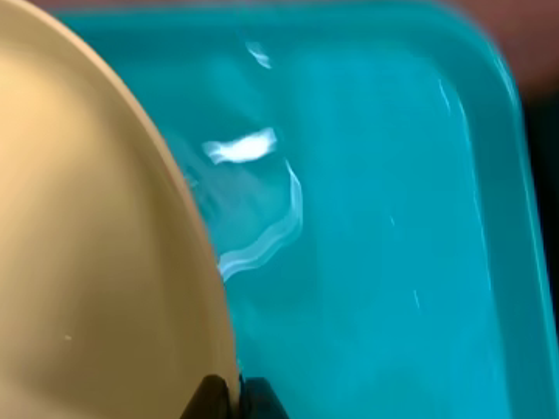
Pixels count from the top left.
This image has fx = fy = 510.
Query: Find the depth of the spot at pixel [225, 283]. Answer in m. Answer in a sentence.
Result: Along the camera's viewing axis, the spot at pixel [225, 283] is 0.184 m out.
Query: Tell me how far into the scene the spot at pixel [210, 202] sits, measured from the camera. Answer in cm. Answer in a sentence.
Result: The range from the camera to the spot at pixel [210, 202] is 18.5 cm.
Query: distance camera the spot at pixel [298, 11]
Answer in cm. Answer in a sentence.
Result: The spot at pixel [298, 11] lies at roughly 20.0 cm from the camera.
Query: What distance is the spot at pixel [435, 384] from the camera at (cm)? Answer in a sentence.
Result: The spot at pixel [435, 384] is at a depth of 19.9 cm.
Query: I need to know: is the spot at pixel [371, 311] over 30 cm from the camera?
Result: no
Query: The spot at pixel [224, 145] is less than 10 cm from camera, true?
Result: no
